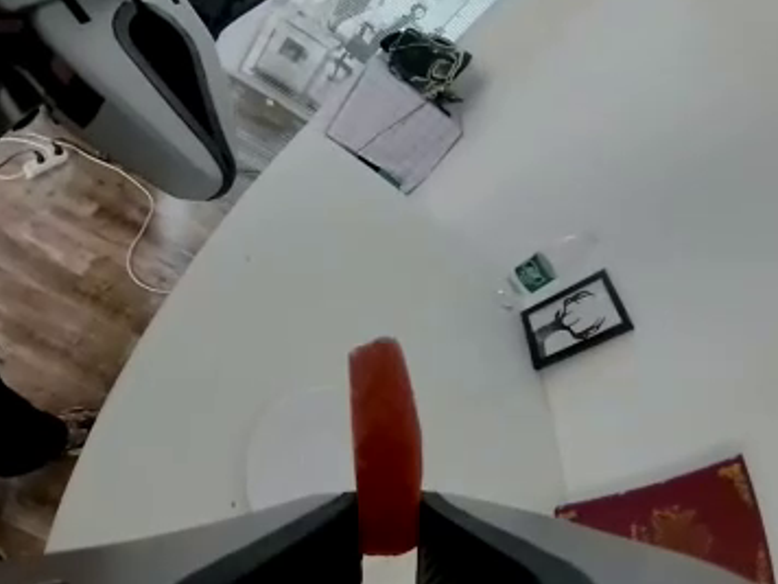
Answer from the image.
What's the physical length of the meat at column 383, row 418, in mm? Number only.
71
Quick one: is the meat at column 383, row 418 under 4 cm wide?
Yes.
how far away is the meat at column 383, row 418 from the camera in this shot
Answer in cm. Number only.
10.0
